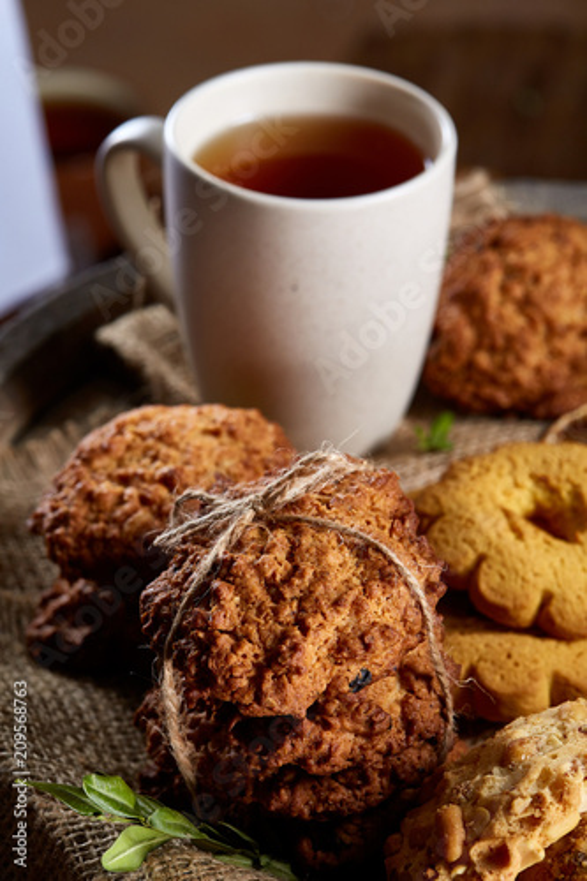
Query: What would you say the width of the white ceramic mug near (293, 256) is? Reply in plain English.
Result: Roughly 8.5 cm.
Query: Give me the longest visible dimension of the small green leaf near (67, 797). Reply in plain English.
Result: Around 1.9 cm long.
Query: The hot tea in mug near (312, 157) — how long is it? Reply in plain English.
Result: close to 6.8 cm
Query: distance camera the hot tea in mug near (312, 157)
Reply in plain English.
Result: Approximately 47.6 cm.
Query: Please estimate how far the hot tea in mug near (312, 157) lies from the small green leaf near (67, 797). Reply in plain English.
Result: approx 20.4 cm
